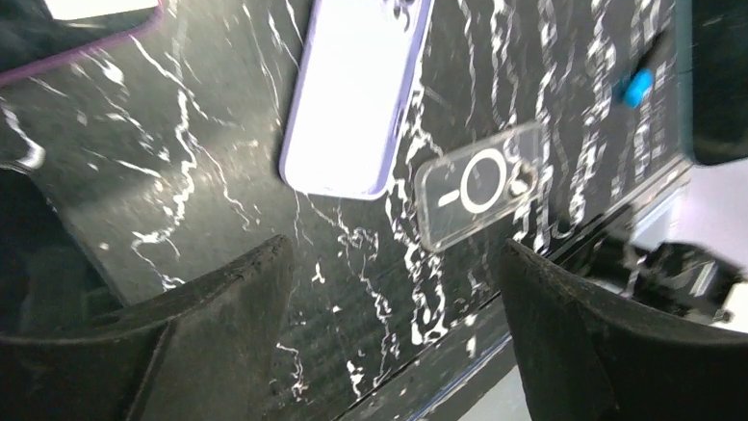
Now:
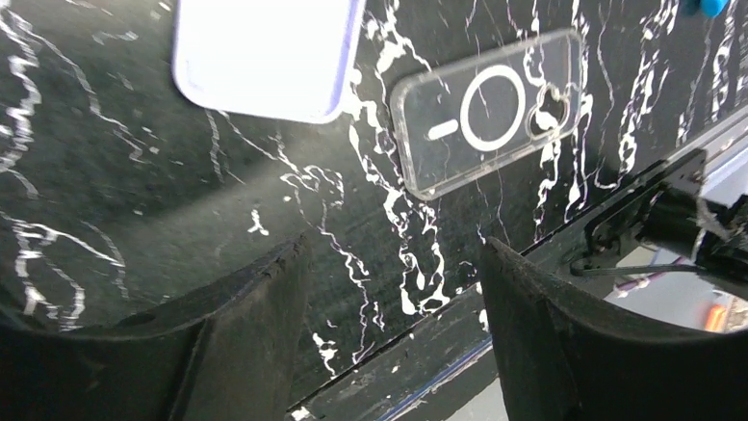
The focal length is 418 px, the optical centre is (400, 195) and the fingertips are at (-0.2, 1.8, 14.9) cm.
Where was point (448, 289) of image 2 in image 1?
[446, 322]
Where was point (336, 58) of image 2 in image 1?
[382, 152]
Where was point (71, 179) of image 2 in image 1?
[202, 245]
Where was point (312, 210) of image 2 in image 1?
[356, 262]
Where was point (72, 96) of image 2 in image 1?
[213, 186]
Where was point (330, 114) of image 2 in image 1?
[379, 192]
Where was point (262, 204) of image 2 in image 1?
[323, 259]
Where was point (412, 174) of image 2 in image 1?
[428, 233]
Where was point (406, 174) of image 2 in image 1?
[423, 232]
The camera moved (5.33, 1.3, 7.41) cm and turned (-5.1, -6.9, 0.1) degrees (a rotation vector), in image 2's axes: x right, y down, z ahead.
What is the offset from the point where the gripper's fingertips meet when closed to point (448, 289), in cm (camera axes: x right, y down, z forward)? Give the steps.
In image 1: (446, 322)
Lens distortion: small
Corrected for the turn = (446, 322) rotated by (5.1, 6.9, -0.1) degrees = (496, 284)
Shift in x = 496 - 448 = 48 px
Pixels from centre = 496 - 400 = 96 px
Depth = (focal length * move right - pixels from centre * move ahead) / shift = (418 * 5.33 - 96 * 7.41) / 48 = (2227.94 - 711.36) / 48 = 1516.58 / 48 = 31.6 cm
Right of the camera = (x - centre x) * depth / focal length = (448 - 400) * 31.6 / 418 = 3.6 cm
Down from the camera = (y - centre y) * depth / focal length = (289 - 195) * 31.6 / 418 = 7.1 cm
From the fingertips = (right, down, depth) - fingertips = (3.6, 7.1, 31.6) - (-0.2, 1.8, 14.9) = (3.8, 5.3, 16.7) cm
Between the fingers? no
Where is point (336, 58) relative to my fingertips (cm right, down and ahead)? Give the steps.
In image 1: (382, 152)
Lens distortion: small
Corrected for the turn = (382, 152) rotated by (5.1, 6.9, -0.1) degrees = (432, 114)
Shift in x = 432 - 336 = 96 px
Pixels from centre = 432 - 400 = 32 px
Depth = (focal length * move right - pixels from centre * move ahead) / shift = (418 * 5.33 - 32 * 7.41) / 96 = (2227.94 - 237.12) / 96 = 1990.82 / 96 = 20.7 cm
Right of the camera = (x - centre x) * depth / focal length = (336 - 400) * 20.7 / 418 = -3.2 cm
Down from the camera = (y - centre y) * depth / focal length = (58 - 195) * 20.7 / 418 = -6.8 cm
From the fingertips = (right, down, depth) - fingertips = (-3.2, -6.8, 20.7) - (-0.2, 1.8, 14.9) = (-3.0, -8.6, 5.8) cm
Between the fingers? no
